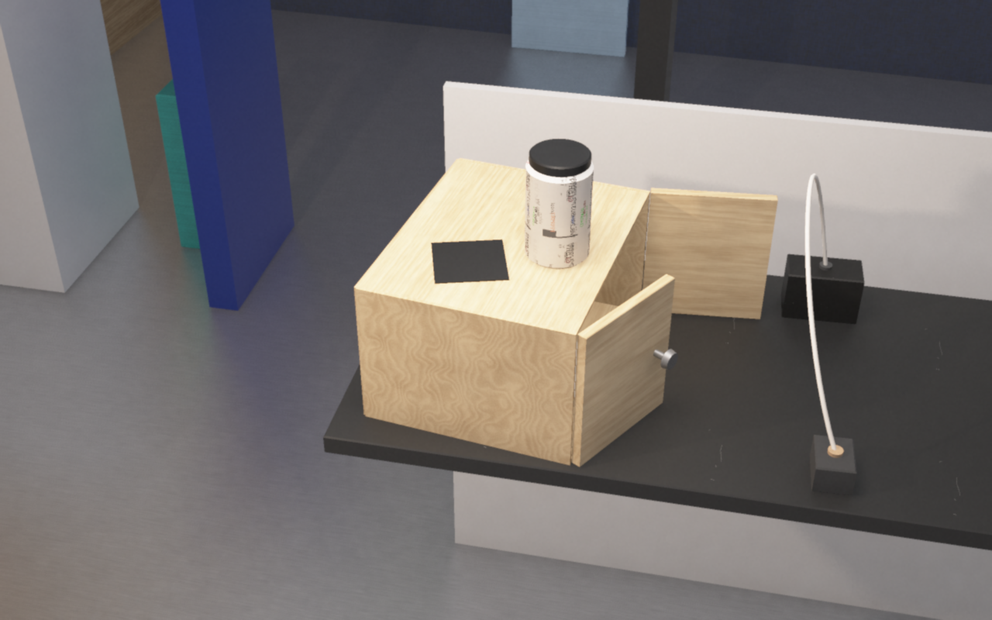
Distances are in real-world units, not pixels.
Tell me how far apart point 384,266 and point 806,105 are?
3305mm

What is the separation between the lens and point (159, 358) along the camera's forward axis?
3.36 metres

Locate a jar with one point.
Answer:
(558, 203)

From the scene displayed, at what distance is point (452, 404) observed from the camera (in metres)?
1.65

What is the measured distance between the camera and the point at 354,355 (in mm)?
3373

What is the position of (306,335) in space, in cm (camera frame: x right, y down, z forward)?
(-52.0, 7.1, 344.5)

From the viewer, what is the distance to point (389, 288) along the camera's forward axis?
1.60 m

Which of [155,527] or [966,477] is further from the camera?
[155,527]

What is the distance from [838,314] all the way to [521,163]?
0.63 metres

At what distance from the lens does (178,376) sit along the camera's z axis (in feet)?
10.82

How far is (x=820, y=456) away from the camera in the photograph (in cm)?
159.6

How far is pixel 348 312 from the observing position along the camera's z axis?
11.596 ft

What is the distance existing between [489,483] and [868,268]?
93.8cm

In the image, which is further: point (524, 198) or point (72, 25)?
point (72, 25)

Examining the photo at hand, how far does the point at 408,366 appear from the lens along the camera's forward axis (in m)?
1.64

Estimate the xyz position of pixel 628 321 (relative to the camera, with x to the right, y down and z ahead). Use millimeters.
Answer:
(167, 14, 1577)

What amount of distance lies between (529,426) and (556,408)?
2.08 inches

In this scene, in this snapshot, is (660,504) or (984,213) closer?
(984,213)
